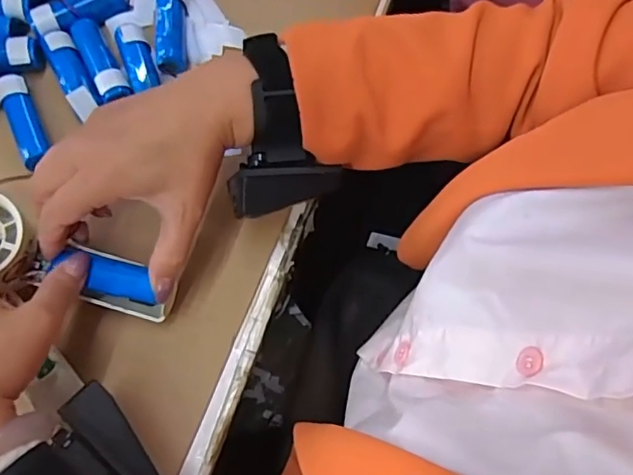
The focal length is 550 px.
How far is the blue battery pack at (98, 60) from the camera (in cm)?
41.3
